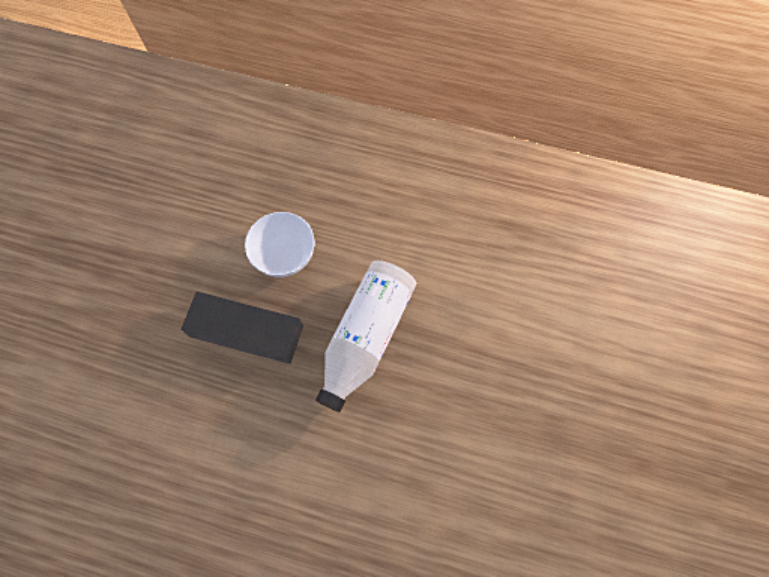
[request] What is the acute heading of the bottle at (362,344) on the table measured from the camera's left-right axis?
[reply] 65 deg.
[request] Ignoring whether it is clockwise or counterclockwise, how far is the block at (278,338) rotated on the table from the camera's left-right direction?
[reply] 15 deg.
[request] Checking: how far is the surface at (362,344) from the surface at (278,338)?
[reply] 9.9 cm.
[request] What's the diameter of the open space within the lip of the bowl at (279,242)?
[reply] 7.9 cm.
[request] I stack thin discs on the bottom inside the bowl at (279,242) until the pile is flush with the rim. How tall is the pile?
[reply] 3.0 cm.
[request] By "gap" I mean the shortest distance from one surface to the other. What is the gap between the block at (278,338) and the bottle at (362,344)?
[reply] 3.9 cm.
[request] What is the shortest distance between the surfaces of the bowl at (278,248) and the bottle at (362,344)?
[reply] 6.7 cm.
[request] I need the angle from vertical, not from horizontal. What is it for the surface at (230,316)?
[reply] 90 deg.
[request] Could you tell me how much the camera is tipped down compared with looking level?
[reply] 70 deg.
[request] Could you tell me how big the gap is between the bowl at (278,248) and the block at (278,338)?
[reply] 4.0 cm.
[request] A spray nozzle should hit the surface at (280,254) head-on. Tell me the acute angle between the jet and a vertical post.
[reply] 0 deg.
